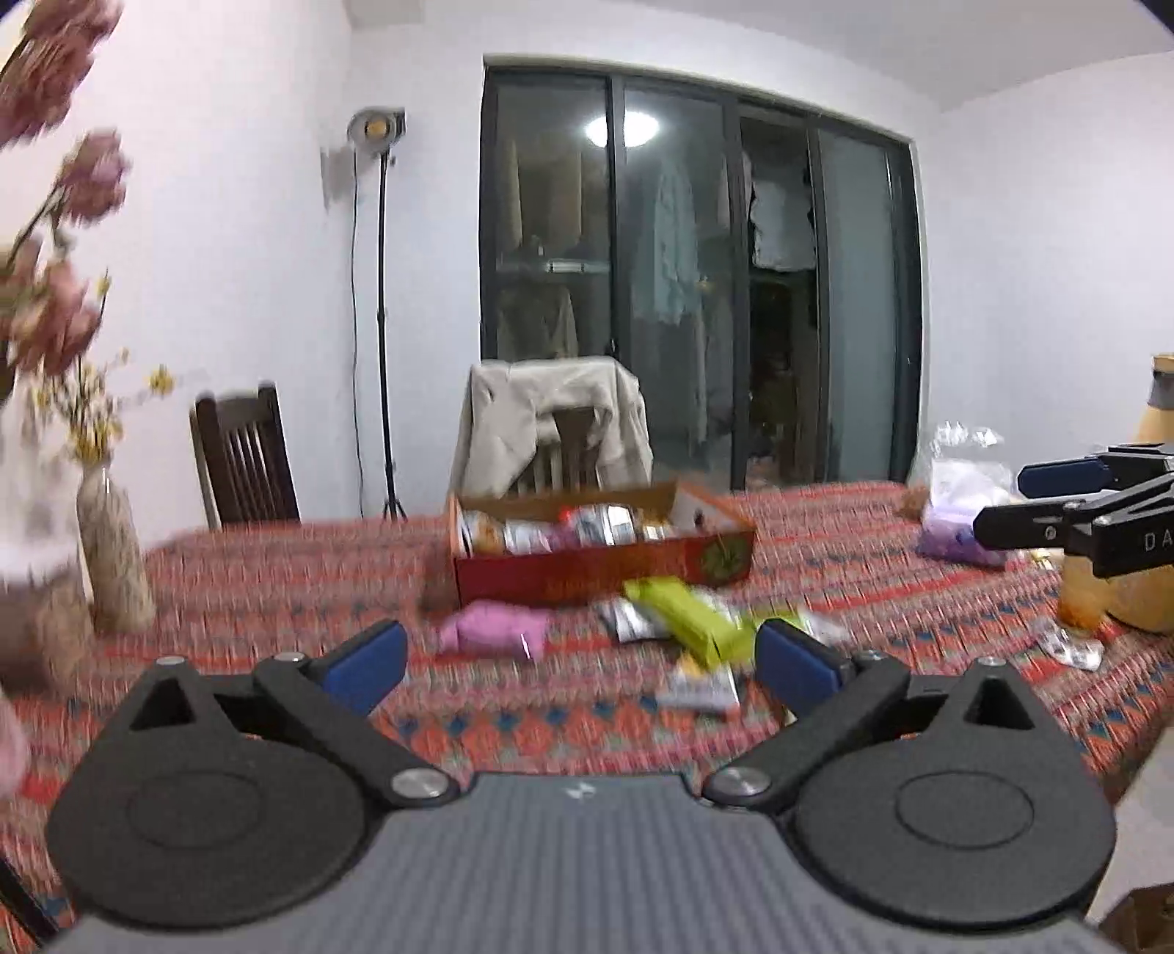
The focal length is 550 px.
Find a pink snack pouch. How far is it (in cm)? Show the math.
Position in the image: (486, 627)
Edges: (444, 623), (546, 635)
Apparent size = sqrt((546 - 444)^2 + (635 - 623)^2) = 103 px
True size ≈ 9.1 cm
Distance from the camera = focal length * true size / apparent size = 550 * 9.1 / 103 = 48.6 cm
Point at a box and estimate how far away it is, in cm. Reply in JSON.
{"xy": [719, 555], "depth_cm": 56.1}
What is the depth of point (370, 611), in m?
0.523
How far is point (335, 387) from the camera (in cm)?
167.9
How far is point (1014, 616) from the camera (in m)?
0.439
